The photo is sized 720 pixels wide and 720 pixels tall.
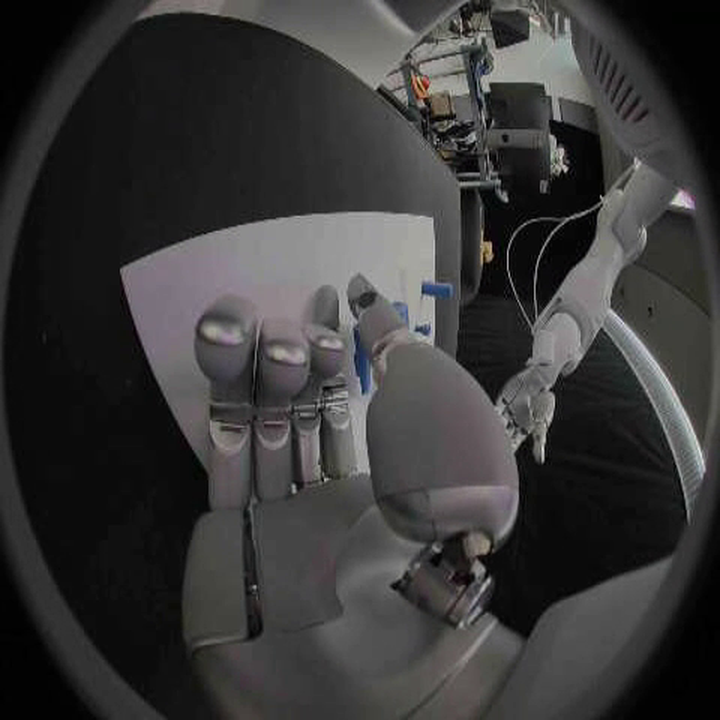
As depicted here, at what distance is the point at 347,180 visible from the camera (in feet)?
0.448

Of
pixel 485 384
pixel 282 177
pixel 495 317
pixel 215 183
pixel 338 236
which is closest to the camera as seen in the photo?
pixel 215 183

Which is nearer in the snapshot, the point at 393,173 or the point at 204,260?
the point at 204,260

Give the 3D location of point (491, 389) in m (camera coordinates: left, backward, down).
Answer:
(-0.971, -1.219, 0.171)

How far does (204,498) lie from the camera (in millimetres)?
83

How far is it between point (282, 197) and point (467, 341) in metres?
2.013

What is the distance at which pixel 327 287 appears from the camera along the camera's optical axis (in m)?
0.135

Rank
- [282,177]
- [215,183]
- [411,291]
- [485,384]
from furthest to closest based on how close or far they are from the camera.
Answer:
[485,384] > [411,291] > [282,177] > [215,183]

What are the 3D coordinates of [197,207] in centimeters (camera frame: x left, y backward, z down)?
(7.0, -6.3, -5.4)

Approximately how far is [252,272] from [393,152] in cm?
21.0

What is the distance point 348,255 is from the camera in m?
0.148

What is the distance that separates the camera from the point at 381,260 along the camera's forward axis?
18.5 centimetres

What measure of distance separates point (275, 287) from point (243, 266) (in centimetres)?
2.0

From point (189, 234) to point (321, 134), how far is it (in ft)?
0.353

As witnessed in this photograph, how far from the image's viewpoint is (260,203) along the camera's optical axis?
0.088m

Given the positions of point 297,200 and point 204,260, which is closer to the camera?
point 204,260

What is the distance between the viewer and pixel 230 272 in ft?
0.270

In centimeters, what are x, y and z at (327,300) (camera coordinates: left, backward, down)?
(1.7, -13.2, -3.1)

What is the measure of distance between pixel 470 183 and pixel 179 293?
135.5 cm

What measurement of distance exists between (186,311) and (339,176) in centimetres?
12.9

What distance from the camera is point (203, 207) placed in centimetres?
6.6

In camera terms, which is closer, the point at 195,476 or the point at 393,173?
the point at 195,476

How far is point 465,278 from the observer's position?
126.4cm
